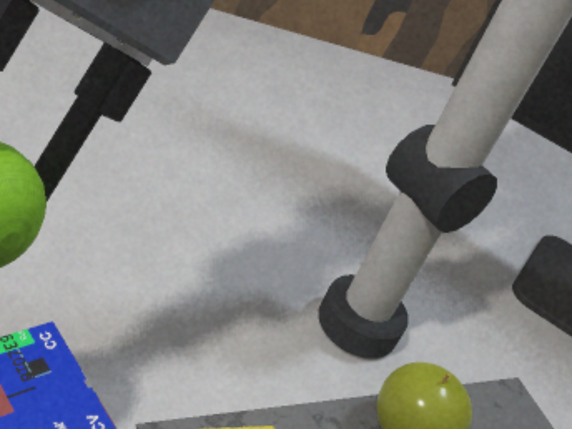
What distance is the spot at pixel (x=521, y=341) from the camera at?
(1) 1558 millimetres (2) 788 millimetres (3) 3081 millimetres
2
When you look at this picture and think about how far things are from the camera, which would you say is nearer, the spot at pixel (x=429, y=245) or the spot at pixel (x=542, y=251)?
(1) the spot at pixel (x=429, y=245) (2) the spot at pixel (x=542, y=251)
1
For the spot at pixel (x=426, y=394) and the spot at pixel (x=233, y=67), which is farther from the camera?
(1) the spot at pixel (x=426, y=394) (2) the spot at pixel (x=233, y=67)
2
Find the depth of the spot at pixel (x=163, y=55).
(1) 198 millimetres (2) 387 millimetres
2
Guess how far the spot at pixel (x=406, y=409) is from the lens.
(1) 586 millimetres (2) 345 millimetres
1
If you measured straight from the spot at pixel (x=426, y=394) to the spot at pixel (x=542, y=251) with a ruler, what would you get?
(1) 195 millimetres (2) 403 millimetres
2
